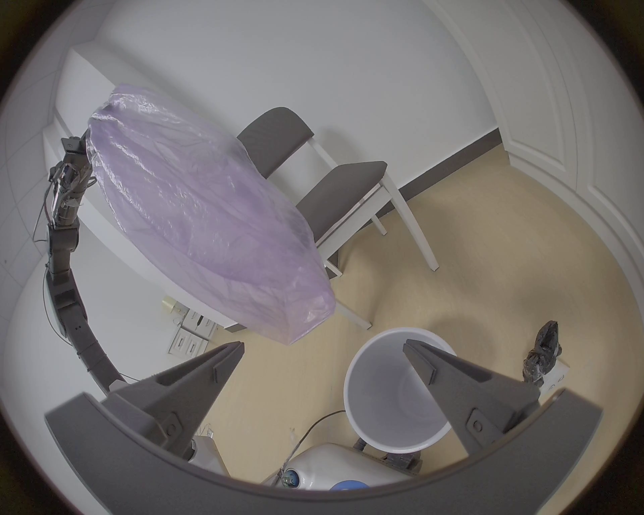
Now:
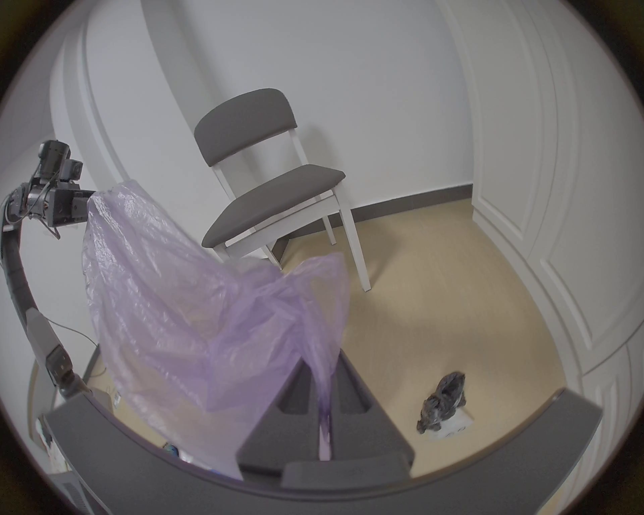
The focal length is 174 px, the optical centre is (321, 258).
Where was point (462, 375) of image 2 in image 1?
[555, 323]
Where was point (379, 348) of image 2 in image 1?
[465, 322]
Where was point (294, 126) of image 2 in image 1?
[311, 135]
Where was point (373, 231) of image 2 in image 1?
[419, 208]
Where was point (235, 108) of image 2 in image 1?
[250, 138]
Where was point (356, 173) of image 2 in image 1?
[383, 158]
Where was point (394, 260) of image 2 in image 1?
[451, 230]
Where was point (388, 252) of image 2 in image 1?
[442, 225]
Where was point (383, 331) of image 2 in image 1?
[465, 304]
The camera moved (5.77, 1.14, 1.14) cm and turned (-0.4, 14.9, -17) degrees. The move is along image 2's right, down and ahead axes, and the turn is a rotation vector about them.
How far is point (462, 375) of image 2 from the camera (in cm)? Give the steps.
Match in image 1: (555, 323)
Lens distortion: too large to triangulate
Depth by eye: about 21.8 cm
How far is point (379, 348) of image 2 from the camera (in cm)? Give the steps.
Match in image 1: (465, 322)
Lens distortion: too large to triangulate
Depth by eye: about 46.9 cm
